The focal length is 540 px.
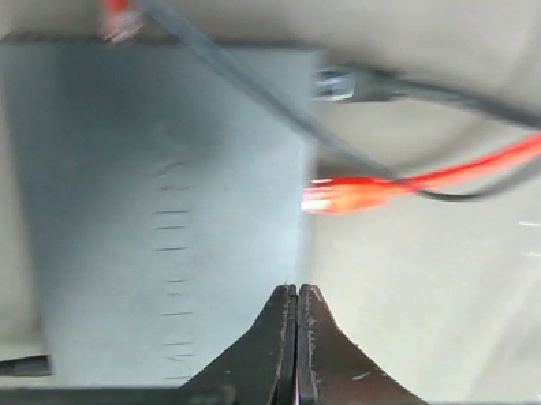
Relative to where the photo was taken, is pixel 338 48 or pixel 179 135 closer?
pixel 179 135

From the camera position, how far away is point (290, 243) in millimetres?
208

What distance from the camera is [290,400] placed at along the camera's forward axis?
7.7 centimetres

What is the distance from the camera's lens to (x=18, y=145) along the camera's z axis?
173 mm

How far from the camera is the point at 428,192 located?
0.239 m

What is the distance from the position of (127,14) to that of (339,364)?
146 mm

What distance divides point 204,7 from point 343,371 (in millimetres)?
147

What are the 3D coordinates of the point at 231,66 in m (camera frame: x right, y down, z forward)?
(-0.012, -0.044, 0.177)

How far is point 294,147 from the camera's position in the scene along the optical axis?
0.633 ft

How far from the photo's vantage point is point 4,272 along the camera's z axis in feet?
0.713

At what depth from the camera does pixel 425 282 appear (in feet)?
0.858

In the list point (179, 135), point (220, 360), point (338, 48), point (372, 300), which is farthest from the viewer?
point (372, 300)

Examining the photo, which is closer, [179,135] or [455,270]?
[179,135]

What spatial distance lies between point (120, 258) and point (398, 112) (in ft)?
0.408

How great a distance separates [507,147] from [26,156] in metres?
0.196

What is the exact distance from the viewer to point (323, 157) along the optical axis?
0.223m

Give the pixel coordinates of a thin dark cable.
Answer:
(232, 79)

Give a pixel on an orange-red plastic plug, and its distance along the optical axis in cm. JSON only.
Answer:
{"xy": [331, 194], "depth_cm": 21.5}

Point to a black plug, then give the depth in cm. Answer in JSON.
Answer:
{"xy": [349, 83], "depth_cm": 19.7}

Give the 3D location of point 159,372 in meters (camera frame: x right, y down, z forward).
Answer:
(-0.046, 0.071, 0.221)
